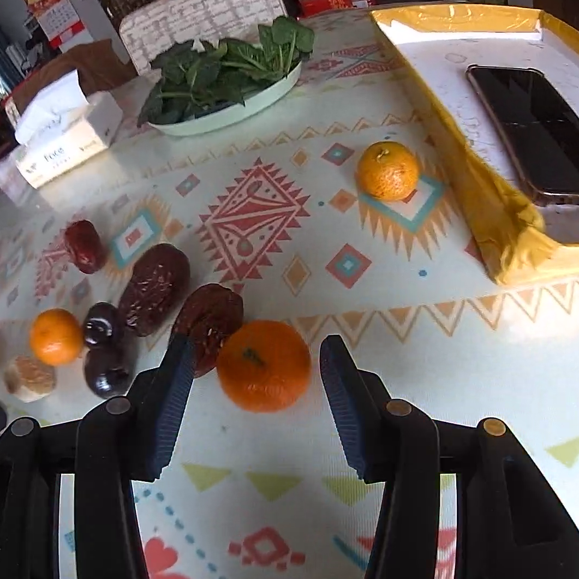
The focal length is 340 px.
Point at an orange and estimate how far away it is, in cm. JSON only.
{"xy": [264, 364], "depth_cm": 11.2}
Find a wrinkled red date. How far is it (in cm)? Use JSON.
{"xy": [85, 249], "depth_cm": 21.5}
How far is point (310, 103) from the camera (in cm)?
26.4
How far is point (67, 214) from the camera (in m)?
0.30
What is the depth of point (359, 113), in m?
0.23
